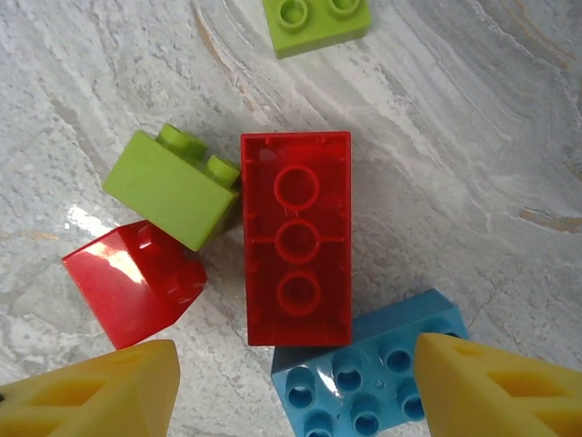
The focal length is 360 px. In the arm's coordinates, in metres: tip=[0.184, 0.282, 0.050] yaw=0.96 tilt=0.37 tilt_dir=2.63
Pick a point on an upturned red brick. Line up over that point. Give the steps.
Upturned red brick: pixel (296, 238)
Where the gripper would land: (297, 332)
Gap right in the image ≈ 0.000 m
Gap up in the image ≈ 0.028 m
Image right, in the arm's axes = (cos(yaw), sin(yaw)) = (cos(0.96), sin(0.96)) = (0.574, 0.819)
Image up, in the arm's axes = (-sin(yaw), cos(yaw)) = (-0.819, 0.574)
Move = gap right × image right + gap up × image up = 0.000 × (0.574, 0.819) + 0.028 × (-0.819, 0.574) = (-0.023, 0.016) m
Goal = tip + move = (0.184, 0.282) + (-0.023, 0.016) = (0.161, 0.298) m
Distance to move = √((-0.023)² + 0.016²) = 0.028 m
Lined up before the move (within 0.02 m)? 0.028 ≥ 0.02, so no
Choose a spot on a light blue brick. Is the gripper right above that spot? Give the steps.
Light blue brick: pixel (365, 382)
Where the gripper would land: (297, 332)
Gap right in the image ≈ 0.021 m
Gap up in the image ≈ -0.019 m
Image right, in the arm's axes = (cos(yaw), sin(yaw)) = (cos(0.96), sin(0.96)) = (0.574, 0.819)
Image up, in the arm's axes = (-sin(yaw), cos(yaw)) = (-0.819, 0.574)
Move = gap right × image right + gap up × image up = 0.021 × (0.574, 0.819) + (-0.019) × (-0.819, 0.574) = (0.028, 0.006) m
Goal = tip + move = (0.184, 0.282) + (0.028, 0.006) = (0.212, 0.288) m
Distance to move = √(0.028² + 0.006²) = 0.029 m
Lined up (within 0.02 m)? 0.029 ≥ 0.02, so no
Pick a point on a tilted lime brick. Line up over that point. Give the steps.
Tilted lime brick: pixel (173, 188)
Where the gripper would land: (297, 332)
Gap right in the image ≈ -0.032 m
Gap up in the image ≈ 0.044 m
Image right, in the arm's axes = (cos(yaw), sin(yaw)) = (cos(0.96), sin(0.96)) = (0.574, 0.819)
Image up, in the arm's axes = (-sin(yaw), cos(yaw)) = (-0.819, 0.574)
Move = gap right × image right + gap up × image up = -0.032 × (0.574, 0.819) + 0.044 × (-0.819, 0.574) = (-0.054, -0.001) m
Goal = tip + move = (0.184, 0.282) + (-0.054, -0.001) = (0.130, 0.281) m
Distance to move = √((-0.054)² + (-0.001)²) = 0.054 m
Lined up before the move (within 0.02 m)? 0.054 ≥ 0.02, so no
